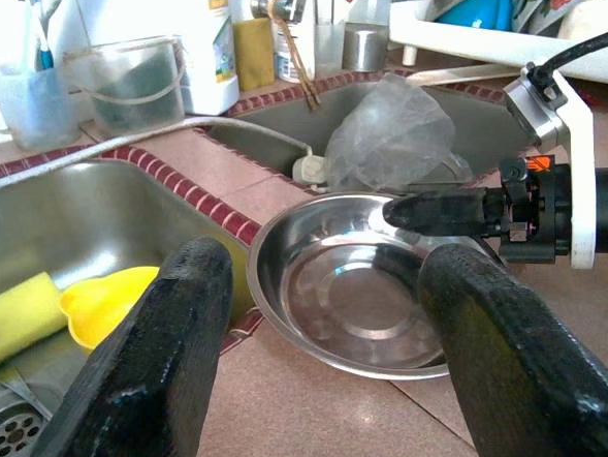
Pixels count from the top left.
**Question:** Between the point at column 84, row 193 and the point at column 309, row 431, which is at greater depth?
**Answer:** The point at column 84, row 193

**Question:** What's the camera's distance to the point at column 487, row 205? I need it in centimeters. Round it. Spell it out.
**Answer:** Twenty-four centimetres

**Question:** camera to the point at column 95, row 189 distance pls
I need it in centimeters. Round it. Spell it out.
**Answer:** Forty-five centimetres

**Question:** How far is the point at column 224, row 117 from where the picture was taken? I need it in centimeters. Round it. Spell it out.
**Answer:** Fifty-two centimetres

